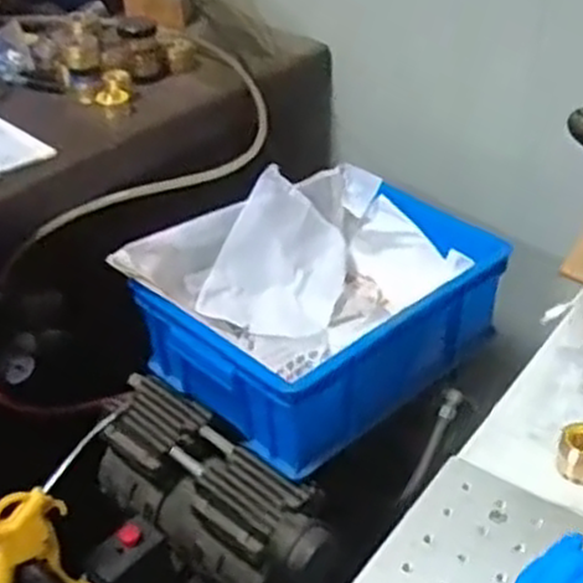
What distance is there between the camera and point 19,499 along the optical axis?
756 millimetres

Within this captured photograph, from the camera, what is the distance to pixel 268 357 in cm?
89.7

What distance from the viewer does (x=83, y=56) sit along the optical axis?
98.2 cm

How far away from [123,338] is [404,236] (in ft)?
1.159

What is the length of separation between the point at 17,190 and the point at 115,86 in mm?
186

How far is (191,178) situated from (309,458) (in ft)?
1.091

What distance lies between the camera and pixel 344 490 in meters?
0.928

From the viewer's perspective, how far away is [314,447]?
2.761 ft

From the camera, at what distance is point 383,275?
1.056 m

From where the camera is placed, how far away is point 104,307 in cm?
96.4

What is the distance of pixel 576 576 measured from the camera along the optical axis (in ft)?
1.294

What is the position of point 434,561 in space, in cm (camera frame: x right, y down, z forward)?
(8.6, 16.2, 49.2)

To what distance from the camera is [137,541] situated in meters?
0.844

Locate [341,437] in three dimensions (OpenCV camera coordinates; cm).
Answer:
(5.4, 15.5, 88.3)

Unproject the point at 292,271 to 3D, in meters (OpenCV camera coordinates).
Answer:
(0.002, -0.022, 0.991)

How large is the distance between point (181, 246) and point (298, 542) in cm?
35.1
